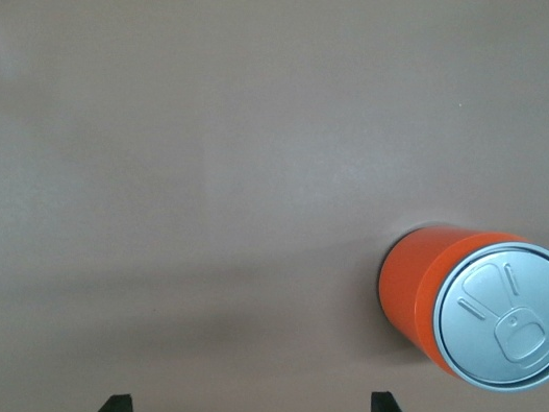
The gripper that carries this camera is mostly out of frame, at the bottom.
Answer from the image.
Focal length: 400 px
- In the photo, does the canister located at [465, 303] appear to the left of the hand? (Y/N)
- N
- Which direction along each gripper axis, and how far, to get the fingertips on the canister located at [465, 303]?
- 0.213 metres to the right, then 0.026 metres down, then 0.265 metres forward
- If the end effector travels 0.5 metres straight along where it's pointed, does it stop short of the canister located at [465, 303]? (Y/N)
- N
